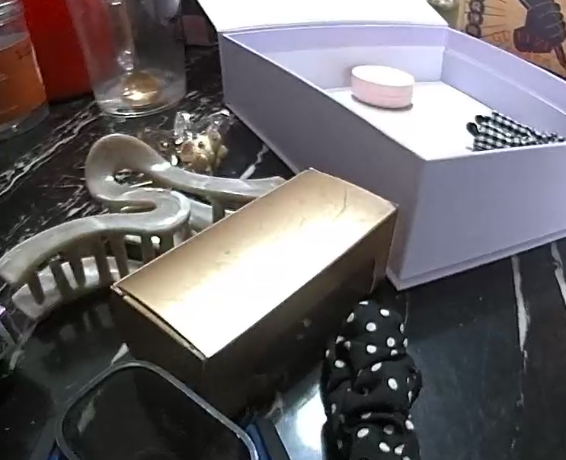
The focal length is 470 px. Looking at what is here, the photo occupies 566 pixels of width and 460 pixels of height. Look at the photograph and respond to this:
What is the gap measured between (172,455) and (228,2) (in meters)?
0.335

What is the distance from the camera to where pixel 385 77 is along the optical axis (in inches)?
13.82

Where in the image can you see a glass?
(129, 46)

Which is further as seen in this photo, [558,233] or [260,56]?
[260,56]

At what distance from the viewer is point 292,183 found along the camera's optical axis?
185 millimetres

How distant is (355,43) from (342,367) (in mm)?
304

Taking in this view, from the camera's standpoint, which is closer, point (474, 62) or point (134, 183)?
point (134, 183)

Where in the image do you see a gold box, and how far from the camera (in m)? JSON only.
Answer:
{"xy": [254, 274], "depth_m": 0.141}

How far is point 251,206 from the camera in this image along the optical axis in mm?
172

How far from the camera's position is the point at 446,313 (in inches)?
7.28

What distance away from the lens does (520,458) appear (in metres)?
0.132

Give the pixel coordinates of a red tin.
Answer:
[56,15]

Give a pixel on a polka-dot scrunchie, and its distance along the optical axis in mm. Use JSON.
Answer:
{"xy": [372, 396], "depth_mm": 122}

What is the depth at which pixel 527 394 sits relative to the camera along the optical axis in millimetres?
154

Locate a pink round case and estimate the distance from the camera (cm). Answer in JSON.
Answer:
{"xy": [382, 85], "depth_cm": 33.9}

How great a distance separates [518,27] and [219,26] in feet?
0.849

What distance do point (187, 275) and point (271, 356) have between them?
0.118 ft

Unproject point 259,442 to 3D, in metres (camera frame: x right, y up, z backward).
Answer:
(-0.004, -0.047, -0.098)

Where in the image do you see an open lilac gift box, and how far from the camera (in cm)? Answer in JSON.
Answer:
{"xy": [513, 213], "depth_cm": 20.1}

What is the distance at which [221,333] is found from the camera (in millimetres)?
121

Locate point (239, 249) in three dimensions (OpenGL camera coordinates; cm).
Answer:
(-1.4, -0.6, -15.0)

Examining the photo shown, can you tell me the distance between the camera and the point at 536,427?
5.58 inches

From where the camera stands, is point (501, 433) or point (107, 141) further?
point (107, 141)
